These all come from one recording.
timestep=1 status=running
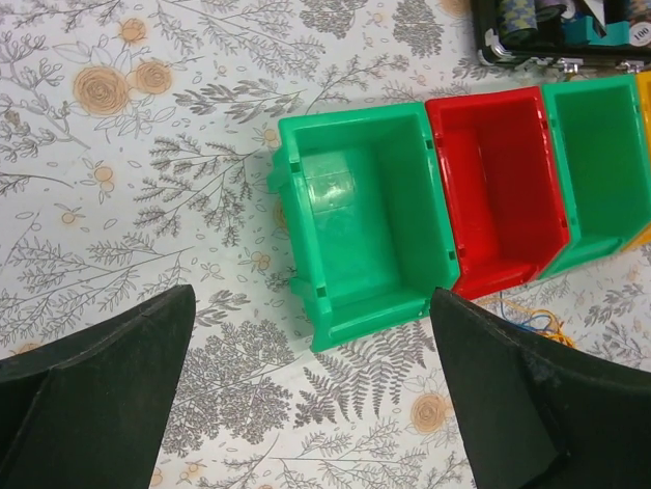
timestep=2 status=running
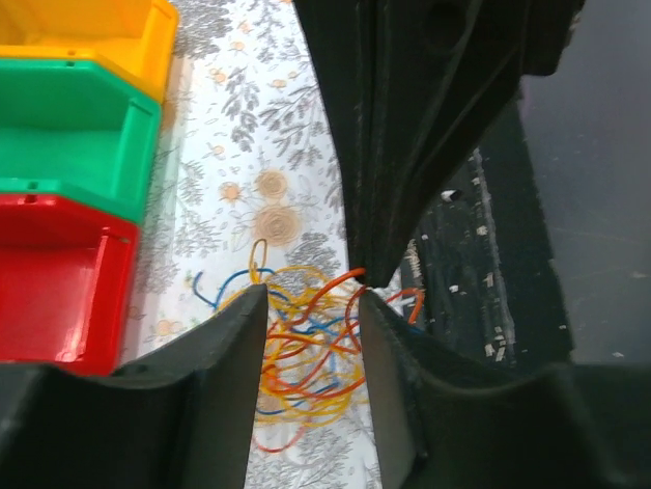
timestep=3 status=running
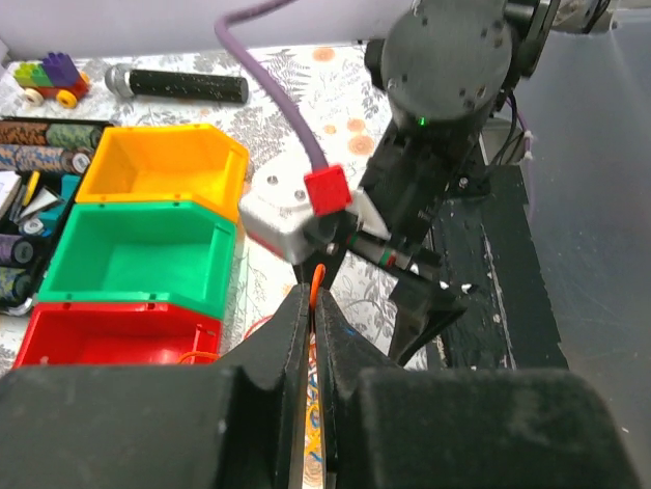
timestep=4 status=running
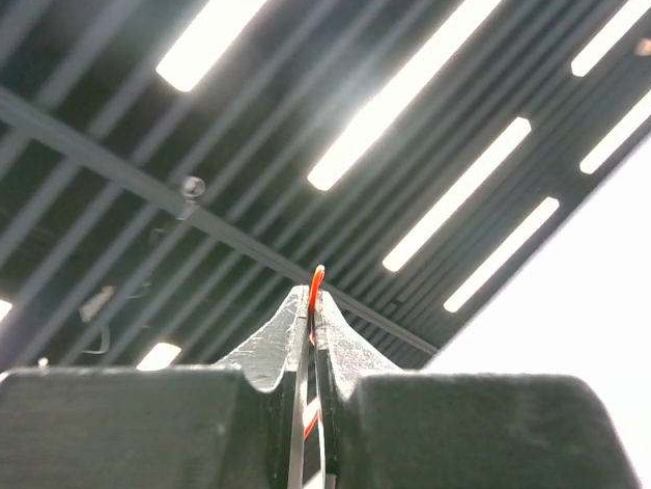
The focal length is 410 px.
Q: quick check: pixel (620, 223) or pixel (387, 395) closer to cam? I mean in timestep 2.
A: Pixel (387, 395)
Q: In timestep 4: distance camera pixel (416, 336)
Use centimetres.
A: Around 308.7 centimetres
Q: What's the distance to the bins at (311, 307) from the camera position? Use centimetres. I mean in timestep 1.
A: Around 30.3 centimetres
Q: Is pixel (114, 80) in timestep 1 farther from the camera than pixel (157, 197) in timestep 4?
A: No
